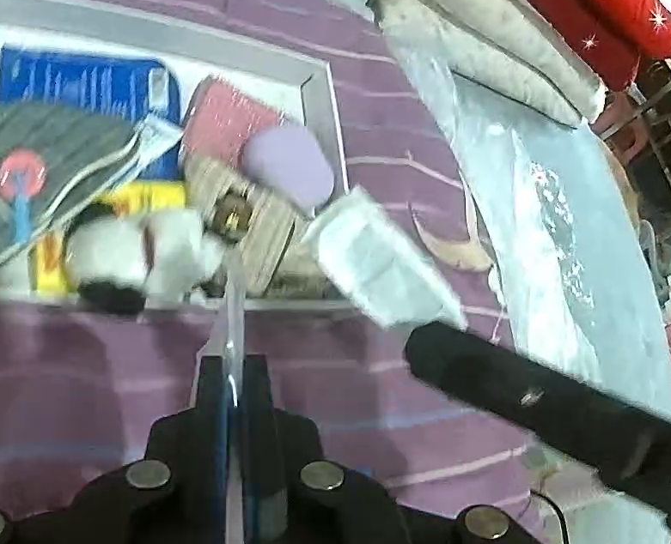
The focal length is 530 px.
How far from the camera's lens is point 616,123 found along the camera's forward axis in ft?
7.019

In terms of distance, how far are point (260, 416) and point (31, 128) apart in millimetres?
218

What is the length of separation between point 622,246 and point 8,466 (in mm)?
1101

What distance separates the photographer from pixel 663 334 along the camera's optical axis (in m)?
0.981

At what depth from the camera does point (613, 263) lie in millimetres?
927

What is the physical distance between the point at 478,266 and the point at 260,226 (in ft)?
0.721

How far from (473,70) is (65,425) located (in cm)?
84.5

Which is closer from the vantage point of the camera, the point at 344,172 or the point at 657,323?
the point at 344,172

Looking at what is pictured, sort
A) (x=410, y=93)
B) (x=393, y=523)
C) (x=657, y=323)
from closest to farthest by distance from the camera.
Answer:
(x=393, y=523), (x=410, y=93), (x=657, y=323)

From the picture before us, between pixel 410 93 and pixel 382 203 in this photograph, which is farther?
pixel 410 93

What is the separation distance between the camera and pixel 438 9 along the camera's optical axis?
75.8cm

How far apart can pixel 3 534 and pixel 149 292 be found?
211mm

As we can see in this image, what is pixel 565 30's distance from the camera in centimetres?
76.8

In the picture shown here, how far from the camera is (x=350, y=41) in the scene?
0.480 metres

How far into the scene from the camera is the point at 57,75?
291mm

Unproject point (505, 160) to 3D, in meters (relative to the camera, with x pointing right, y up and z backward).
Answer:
(0.197, 0.122, -0.571)

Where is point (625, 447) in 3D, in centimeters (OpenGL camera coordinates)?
(6.5, -3.8, -9.8)

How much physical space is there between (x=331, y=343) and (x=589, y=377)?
49.0 centimetres

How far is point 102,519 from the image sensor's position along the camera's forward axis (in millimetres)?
68

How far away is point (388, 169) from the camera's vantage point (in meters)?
0.430

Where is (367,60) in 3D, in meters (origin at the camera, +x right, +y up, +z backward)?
(0.036, 0.202, -0.482)

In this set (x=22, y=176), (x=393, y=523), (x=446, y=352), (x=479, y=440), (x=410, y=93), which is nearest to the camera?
(x=393, y=523)

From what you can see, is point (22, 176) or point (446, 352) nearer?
point (446, 352)
